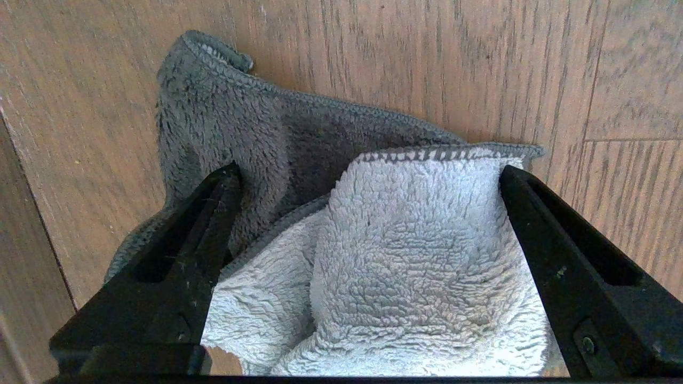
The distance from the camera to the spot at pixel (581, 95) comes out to 11.5cm.
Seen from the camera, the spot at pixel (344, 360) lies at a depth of 11.8cm.
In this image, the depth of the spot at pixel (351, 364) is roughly 11.8cm.
